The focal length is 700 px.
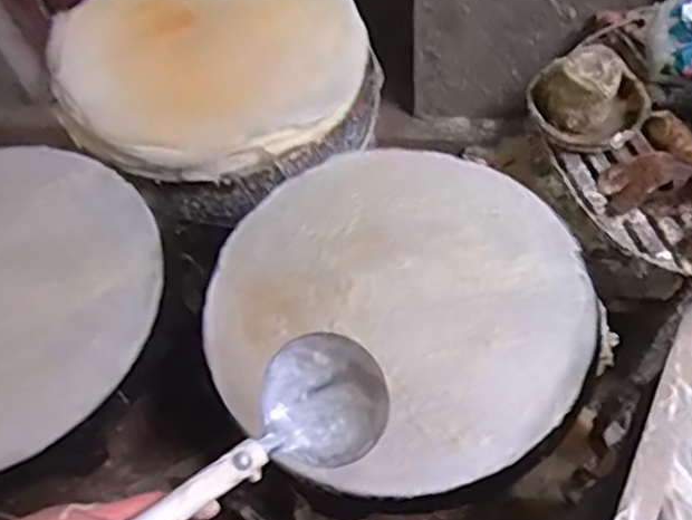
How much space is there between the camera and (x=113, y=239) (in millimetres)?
778

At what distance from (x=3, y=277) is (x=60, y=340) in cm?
11.3

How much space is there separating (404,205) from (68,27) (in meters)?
0.543

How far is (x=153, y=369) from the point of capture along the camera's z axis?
0.717 m

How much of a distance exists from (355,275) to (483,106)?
1.134 m

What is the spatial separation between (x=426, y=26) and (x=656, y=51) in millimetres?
757

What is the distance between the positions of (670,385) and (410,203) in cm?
31.2

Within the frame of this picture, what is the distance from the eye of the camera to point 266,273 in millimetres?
716

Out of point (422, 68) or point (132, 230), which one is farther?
point (422, 68)

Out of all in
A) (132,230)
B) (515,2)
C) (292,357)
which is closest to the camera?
(292,357)

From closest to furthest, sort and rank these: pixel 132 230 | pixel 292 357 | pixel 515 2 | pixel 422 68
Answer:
pixel 292 357, pixel 132 230, pixel 515 2, pixel 422 68

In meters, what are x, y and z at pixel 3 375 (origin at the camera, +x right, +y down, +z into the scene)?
(-0.353, 0.122, 0.732)

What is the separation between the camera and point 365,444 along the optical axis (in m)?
0.485

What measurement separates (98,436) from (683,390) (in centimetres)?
53.9

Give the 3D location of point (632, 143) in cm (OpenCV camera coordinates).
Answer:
(33.3, -13.3, 81.3)

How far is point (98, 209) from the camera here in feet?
2.635

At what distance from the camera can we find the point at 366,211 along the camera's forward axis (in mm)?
742

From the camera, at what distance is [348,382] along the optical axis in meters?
0.508

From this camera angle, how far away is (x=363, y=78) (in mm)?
985

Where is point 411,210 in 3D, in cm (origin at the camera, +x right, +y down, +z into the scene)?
(6.9, -4.9, 73.2)

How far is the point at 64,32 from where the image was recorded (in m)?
0.975

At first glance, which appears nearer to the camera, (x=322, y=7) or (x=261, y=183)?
(x=261, y=183)

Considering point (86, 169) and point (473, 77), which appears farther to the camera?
point (473, 77)
